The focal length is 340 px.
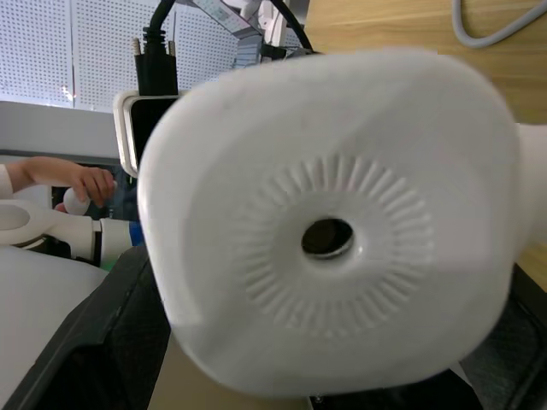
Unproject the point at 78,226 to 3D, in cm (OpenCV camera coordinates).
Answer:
(-19.6, 1.9, 32.8)

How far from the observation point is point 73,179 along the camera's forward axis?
0.783 meters

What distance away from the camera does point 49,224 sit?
31.4 centimetres

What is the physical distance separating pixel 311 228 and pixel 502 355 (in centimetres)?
4.7

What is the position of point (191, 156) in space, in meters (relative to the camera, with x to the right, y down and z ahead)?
(-0.013, -0.008, 0.053)

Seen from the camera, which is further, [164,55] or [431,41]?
[431,41]

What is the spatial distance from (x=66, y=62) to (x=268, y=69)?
5.335ft

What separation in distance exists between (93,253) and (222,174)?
32.2cm

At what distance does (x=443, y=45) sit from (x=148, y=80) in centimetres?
27.6

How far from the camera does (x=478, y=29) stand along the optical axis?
0.903ft

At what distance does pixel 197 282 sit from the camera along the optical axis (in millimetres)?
57

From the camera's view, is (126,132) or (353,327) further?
(126,132)

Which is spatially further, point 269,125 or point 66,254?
point 66,254

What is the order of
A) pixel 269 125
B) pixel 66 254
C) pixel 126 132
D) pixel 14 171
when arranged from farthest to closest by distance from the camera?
pixel 14 171 → pixel 66 254 → pixel 126 132 → pixel 269 125

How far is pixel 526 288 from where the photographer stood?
0.217ft

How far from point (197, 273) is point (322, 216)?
0.024 meters

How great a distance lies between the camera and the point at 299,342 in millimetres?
63

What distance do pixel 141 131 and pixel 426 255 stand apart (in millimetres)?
157

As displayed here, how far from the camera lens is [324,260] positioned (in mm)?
61

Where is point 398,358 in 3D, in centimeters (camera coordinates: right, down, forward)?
(2.4, 3.0, 6.5)

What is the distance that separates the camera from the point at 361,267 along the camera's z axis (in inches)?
2.39

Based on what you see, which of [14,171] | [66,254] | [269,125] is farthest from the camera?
[14,171]

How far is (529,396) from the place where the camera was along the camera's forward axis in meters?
0.061
